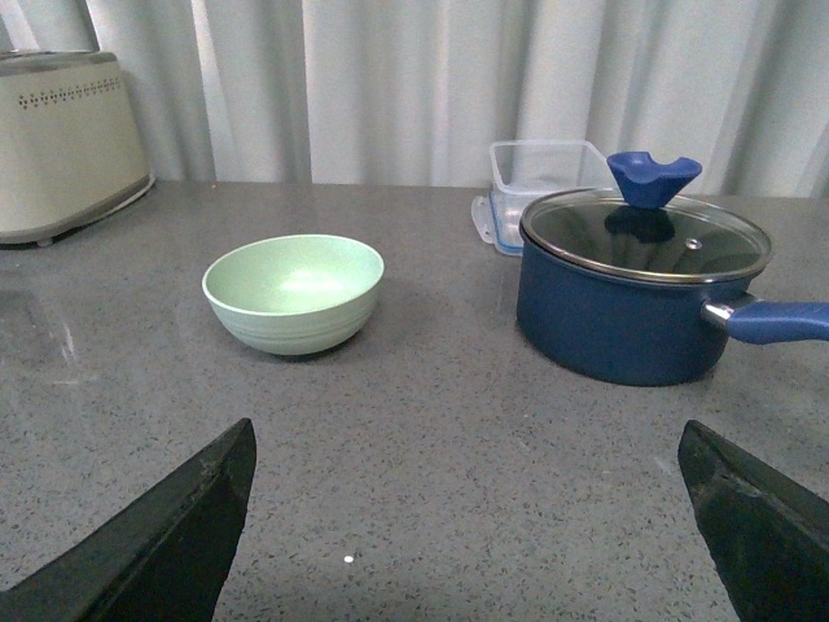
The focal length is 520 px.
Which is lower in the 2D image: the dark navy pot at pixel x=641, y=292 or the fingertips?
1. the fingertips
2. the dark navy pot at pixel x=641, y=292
1
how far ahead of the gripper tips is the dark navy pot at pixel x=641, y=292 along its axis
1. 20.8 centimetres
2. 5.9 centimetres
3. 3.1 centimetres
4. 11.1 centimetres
1
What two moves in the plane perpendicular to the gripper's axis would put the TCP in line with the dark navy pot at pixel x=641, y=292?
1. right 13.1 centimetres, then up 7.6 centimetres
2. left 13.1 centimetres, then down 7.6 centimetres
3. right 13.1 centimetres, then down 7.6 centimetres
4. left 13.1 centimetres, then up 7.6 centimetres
3
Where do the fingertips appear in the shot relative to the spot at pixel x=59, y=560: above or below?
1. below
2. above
2
